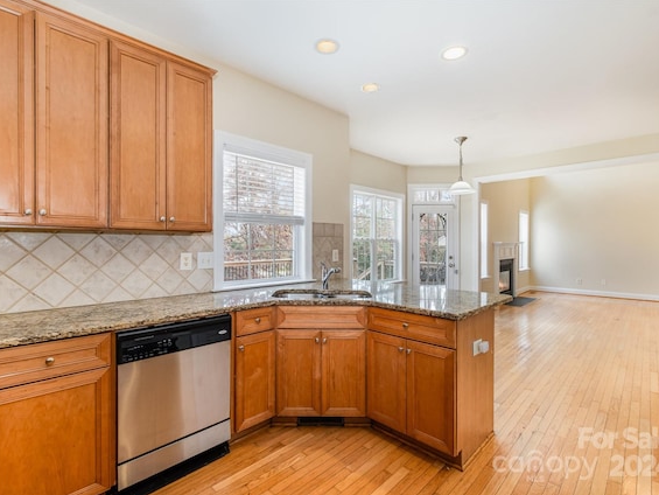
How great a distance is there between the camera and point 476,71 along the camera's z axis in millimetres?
2772

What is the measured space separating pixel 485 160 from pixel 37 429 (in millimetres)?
6155

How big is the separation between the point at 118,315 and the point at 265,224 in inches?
58.7

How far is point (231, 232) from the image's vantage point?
2.84 metres

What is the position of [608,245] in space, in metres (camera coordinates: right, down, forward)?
(6.52, -0.04, 7.97)

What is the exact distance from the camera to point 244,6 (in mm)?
2013

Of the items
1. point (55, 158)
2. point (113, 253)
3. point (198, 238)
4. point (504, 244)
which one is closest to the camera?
point (55, 158)

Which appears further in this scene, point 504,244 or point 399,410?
point 504,244

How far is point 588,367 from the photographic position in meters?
3.63

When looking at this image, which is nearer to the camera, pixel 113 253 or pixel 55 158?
pixel 55 158

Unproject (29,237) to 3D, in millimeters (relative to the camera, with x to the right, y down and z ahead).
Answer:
(-1693, -56, 1877)

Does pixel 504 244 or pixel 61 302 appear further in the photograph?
pixel 504 244

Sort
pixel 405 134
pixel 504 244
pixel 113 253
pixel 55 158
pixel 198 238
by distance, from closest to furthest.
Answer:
pixel 55 158 < pixel 113 253 < pixel 198 238 < pixel 405 134 < pixel 504 244

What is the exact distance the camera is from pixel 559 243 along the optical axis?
8656mm

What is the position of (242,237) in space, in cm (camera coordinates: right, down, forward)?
(-76, -9, 291)

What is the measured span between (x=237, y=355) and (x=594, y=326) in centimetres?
574

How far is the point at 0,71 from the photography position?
1.60 m

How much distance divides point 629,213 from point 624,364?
18.8ft

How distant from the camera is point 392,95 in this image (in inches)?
127

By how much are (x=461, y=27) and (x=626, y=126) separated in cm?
319

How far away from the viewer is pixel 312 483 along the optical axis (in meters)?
1.86

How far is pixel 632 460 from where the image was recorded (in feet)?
6.80

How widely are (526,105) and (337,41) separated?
2.25 m
